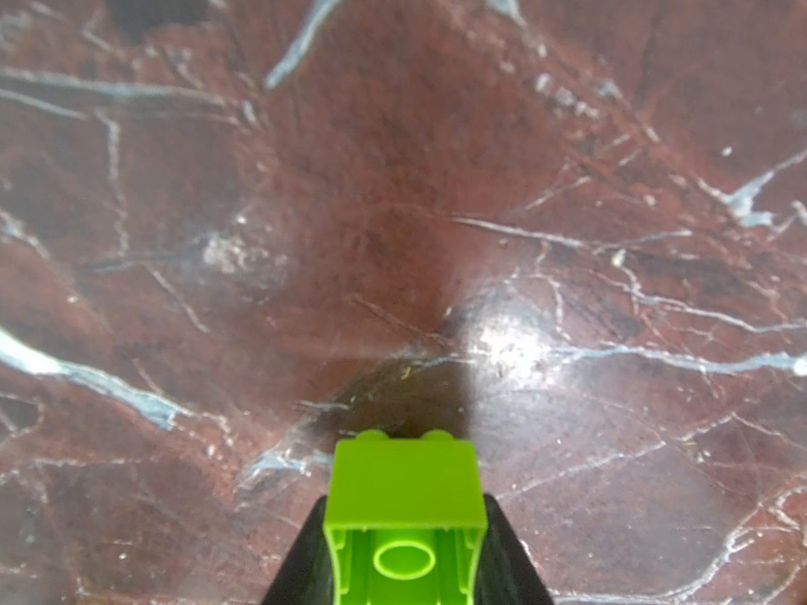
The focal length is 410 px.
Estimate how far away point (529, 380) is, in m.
0.094
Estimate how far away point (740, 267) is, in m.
0.081
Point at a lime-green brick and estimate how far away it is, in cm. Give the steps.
Position in the image: (403, 510)
Opposite edges: (324, 521), (486, 523)
Span in pixels = √((486 - 324)² + (523 - 521)²) = 162 px
Physical span ≈ 3.1 cm
Depth = focal length × physical span / span in pixels = 410 × 3.1 / 162 = 7.8 cm
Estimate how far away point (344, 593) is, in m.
0.088
